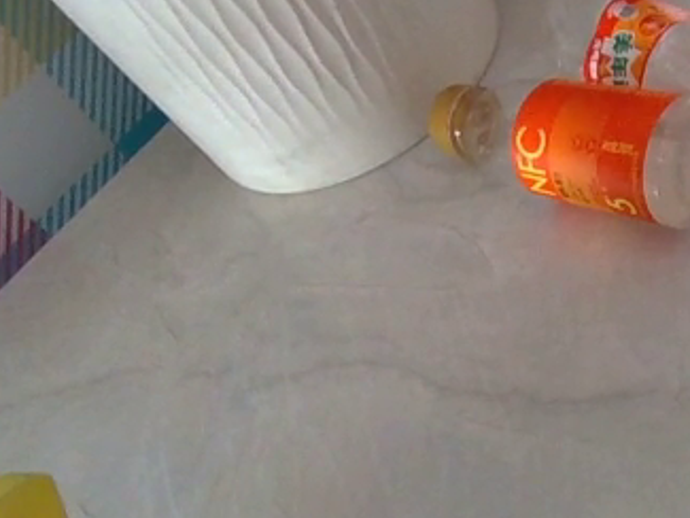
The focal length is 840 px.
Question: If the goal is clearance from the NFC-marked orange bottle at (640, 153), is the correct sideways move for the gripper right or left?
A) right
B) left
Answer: B)

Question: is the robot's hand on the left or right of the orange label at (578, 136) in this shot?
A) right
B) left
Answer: B)

